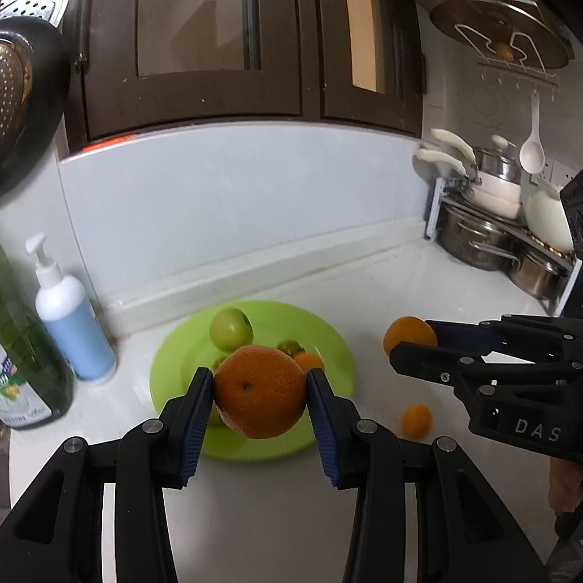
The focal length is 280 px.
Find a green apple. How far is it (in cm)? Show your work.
Pixel: (231, 328)
Opposite edges: (210, 338), (249, 321)
Apparent size = sqrt((249 - 210)^2 + (338 - 321)^2) = 43 px
True size: about 4.7 cm
Depth = focal length * true size / apparent size = 280 * 4.7 / 43 = 30.6 cm
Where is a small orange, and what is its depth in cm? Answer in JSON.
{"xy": [308, 360], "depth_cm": 26.1}
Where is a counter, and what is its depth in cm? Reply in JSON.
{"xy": [419, 287], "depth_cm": 42.8}
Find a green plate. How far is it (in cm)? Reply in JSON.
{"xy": [332, 345], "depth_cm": 30.8}
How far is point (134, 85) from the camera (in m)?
0.25
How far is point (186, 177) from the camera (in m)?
0.30
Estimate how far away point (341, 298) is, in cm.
41.0
